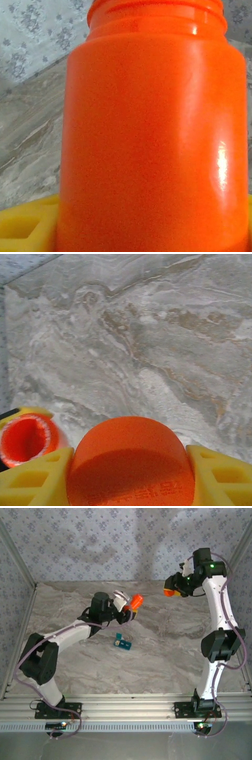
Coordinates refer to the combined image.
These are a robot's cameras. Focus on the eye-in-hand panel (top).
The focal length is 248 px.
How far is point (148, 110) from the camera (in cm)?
5.2
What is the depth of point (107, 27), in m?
0.059
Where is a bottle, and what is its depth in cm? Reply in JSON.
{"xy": [156, 117], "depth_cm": 5.2}
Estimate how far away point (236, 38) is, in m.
0.647
